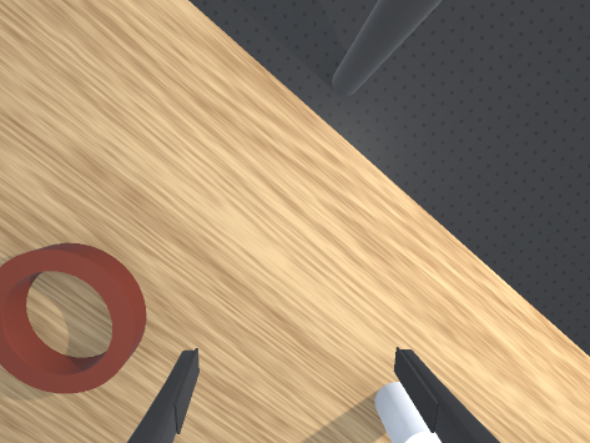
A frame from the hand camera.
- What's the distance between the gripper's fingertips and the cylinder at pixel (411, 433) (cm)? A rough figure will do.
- Looks like 16 cm.
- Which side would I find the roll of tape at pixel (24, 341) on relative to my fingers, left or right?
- The roll of tape at pixel (24, 341)? left.
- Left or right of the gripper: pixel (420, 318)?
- Confirmed: right.
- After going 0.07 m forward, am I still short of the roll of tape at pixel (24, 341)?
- Yes.
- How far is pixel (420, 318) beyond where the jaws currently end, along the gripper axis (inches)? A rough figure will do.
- 5 in from the fingertips.
